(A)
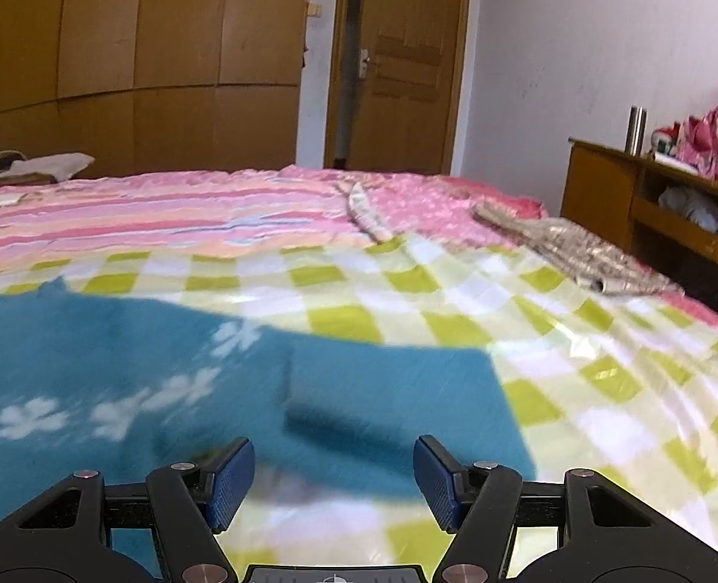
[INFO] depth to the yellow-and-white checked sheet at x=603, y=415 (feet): 1.0
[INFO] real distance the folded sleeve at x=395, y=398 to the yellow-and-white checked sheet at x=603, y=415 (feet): 0.6
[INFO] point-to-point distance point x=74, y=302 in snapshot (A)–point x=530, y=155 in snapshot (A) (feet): 8.1
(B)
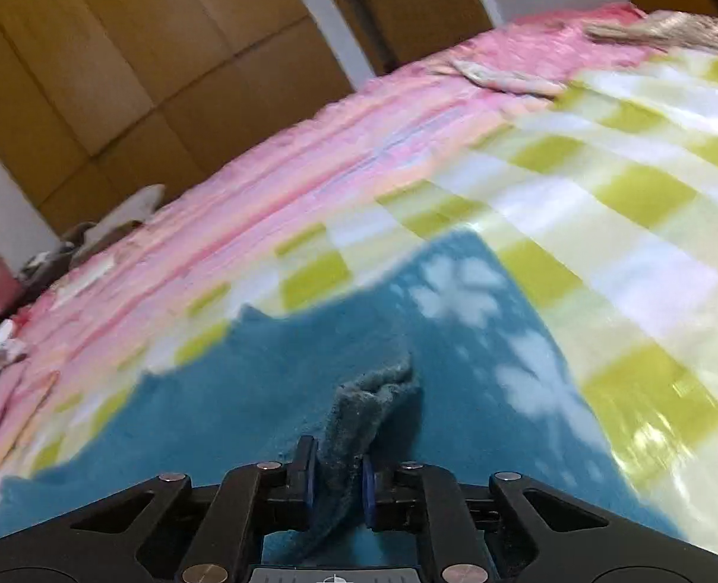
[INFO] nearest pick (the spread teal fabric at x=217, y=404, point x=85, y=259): spread teal fabric at x=217, y=404
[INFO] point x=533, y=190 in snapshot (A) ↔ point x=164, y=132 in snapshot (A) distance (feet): 6.5
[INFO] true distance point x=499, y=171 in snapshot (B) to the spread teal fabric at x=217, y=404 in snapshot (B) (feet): 0.9
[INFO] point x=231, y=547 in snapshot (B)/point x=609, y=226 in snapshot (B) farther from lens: point x=609, y=226 in snapshot (B)
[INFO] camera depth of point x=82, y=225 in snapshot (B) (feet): 4.9
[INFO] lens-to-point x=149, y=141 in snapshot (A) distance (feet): 6.4
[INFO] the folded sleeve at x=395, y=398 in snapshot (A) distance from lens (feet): 0.8
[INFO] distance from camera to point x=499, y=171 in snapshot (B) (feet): 1.2
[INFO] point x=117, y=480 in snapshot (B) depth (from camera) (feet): 0.8
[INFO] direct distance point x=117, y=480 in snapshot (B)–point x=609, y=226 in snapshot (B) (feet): 1.1
